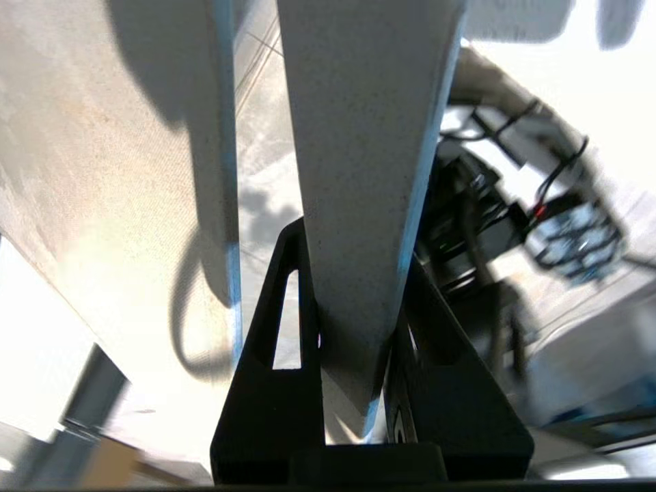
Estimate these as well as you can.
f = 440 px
Input: Tell me: point (19, 290) or point (649, 327), which is nearer the camera? Format: JSON
Output: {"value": "point (19, 290)"}
Input: What's the 3D distance point (9, 383) to point (42, 432)? Answer in metres. Format: JSON
Output: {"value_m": 0.114}
Input: I want to know how far point (19, 290) is from point (652, 264). Answer in metres. Format: JSON
Output: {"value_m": 1.245}
